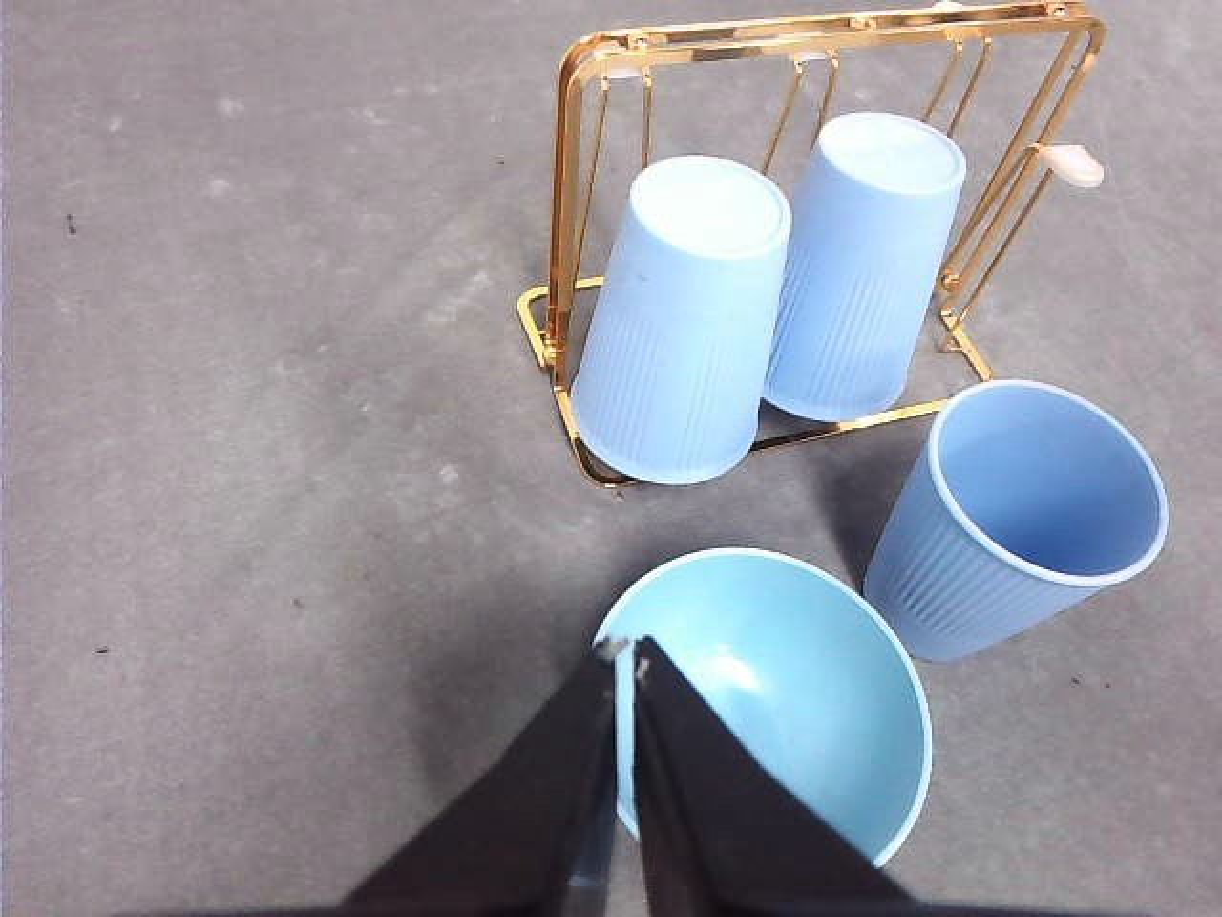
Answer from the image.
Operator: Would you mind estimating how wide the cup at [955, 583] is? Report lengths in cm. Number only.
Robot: 8.3
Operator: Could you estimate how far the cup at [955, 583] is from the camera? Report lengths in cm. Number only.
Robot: 31.4
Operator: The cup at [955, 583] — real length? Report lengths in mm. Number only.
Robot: 116
